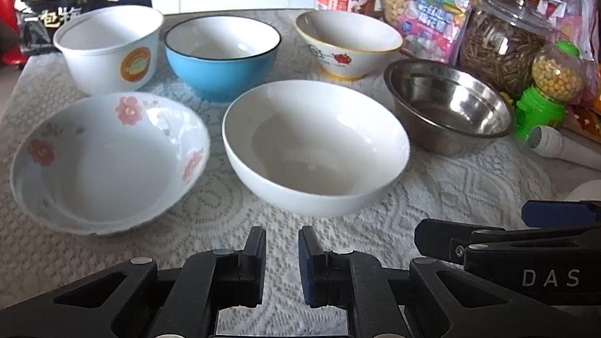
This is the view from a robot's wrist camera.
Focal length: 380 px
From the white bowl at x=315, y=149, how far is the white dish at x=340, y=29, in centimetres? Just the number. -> 26.5
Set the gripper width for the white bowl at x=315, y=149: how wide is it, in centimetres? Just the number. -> 15.6
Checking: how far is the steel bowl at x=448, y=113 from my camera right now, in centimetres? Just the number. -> 46.2
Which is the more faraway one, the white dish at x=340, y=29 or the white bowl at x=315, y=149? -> white dish
